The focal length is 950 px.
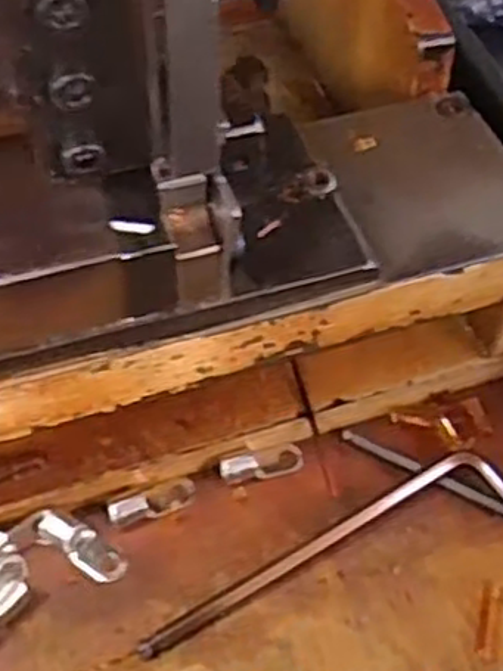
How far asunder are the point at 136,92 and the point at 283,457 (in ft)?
0.625

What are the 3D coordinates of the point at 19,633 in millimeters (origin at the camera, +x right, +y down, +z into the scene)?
(-76, 98, 330)

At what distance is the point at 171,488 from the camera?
361mm

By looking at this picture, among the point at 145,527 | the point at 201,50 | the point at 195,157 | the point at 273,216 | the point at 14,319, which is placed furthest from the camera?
the point at 145,527

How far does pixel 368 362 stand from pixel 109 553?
0.120 metres

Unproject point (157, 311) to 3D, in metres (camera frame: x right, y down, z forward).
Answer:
(-0.028, -0.007, 0.290)

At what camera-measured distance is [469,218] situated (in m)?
0.333

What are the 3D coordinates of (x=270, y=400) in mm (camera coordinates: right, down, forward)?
(8, 24, 367)

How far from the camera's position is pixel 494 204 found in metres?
0.339

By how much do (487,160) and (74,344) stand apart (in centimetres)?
17.1

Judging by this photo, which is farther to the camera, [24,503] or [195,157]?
[24,503]

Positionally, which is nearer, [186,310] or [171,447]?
[186,310]

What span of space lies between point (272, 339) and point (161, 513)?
8.4cm

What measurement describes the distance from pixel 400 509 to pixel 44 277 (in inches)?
6.51

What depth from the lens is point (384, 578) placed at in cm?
34.2

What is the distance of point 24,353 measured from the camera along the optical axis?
28.5cm

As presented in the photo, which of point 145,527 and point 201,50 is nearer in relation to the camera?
point 201,50

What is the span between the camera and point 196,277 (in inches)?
11.22

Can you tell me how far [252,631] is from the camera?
1.079 ft

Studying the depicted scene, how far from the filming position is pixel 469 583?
0.340 m

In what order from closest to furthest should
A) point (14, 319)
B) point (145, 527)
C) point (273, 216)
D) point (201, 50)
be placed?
point (201, 50)
point (14, 319)
point (273, 216)
point (145, 527)

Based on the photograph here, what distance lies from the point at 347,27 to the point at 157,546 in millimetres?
250

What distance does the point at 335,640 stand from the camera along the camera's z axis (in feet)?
1.078
